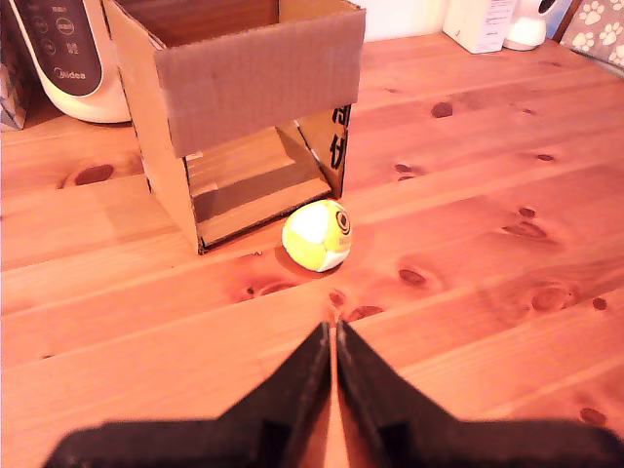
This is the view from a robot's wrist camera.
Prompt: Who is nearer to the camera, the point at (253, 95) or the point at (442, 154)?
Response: The point at (253, 95).

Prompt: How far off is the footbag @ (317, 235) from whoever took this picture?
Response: About 34 cm.

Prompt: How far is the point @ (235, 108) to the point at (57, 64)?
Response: About 24 cm.

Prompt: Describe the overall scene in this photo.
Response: A dark two-fingered gripper points over a reddish wooden tabletop with visible knots. Ahead of it, a small yellow and white ball rests in front of an open cardboard box. A white appliance with a dark control panel stands at the upper left, and a few other white items sit near the back.

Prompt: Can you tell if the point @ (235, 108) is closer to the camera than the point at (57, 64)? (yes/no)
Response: Yes.

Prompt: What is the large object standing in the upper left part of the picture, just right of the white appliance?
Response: An open cardboard box

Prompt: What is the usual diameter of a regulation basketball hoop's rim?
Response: 18 inches (about 46 cm)

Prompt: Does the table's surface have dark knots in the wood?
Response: Yes, dark knots are scattered across the tabletop.

